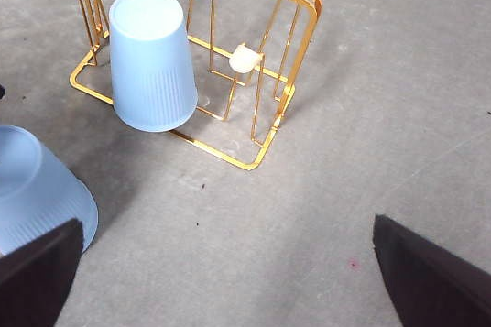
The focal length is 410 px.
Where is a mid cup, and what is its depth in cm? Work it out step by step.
Pixel: (148, 64)
Opposite edges: (110, 65), (191, 56)
Apparent size = √((191 - 110)² + (65 - 56)²) = 81 px
Actual size ≈ 6.8 cm
Distance = focal length × actual size / apparent size = 410 × 6.8 / 81 = 34.4 cm
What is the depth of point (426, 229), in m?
0.41
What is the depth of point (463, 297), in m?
0.08
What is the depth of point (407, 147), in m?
0.46
